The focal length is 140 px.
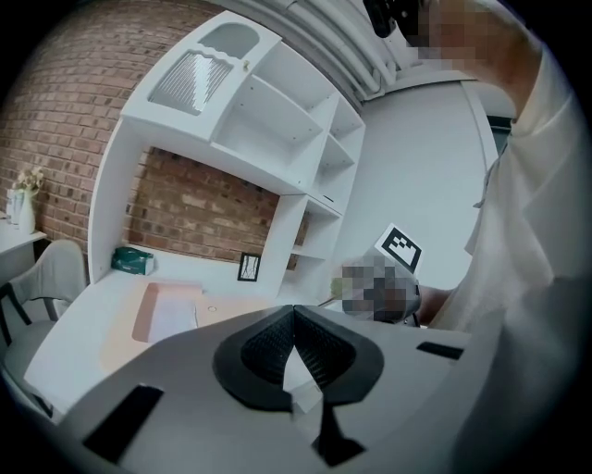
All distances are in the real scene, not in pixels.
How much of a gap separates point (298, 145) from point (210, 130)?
1.645 ft

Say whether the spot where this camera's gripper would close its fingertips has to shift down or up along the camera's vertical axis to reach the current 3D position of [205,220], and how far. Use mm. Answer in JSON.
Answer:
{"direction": "up", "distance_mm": 141}

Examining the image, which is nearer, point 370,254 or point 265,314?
point 265,314

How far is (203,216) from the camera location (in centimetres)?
62.3

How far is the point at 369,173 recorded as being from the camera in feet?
3.32

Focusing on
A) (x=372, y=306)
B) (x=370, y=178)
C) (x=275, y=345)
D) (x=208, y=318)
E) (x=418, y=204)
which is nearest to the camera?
(x=275, y=345)

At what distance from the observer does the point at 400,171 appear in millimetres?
829

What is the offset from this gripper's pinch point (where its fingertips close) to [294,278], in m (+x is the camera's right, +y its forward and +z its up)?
(-0.002, 0.796, -0.214)

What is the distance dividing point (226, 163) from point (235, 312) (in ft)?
1.81

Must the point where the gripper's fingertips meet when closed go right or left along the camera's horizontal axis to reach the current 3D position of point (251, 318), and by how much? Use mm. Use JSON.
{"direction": "left", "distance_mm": 35}

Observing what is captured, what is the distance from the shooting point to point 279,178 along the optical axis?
1.600 feet

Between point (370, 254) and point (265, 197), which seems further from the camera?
point (265, 197)

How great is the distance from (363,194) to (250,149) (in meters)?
0.89

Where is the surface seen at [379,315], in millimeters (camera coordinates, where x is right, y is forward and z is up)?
(94, 127, -85)

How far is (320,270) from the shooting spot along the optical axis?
77.1 cm

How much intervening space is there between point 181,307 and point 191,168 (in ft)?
1.97

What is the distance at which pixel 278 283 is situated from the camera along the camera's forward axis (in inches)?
24.15

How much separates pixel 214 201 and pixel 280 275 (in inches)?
19.45

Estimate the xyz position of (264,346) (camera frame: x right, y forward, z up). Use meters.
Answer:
(-0.017, 0.066, -0.061)

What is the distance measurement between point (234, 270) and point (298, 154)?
0.70 metres

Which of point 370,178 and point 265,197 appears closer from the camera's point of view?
point 265,197

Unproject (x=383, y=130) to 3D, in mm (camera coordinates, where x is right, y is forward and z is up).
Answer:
(801, 938, 958)

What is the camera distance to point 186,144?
34.2cm

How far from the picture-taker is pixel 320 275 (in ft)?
2.51

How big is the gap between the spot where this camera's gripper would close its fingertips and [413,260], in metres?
0.14

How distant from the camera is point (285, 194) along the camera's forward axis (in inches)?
27.98

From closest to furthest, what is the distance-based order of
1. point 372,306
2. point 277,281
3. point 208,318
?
point 372,306 < point 208,318 < point 277,281
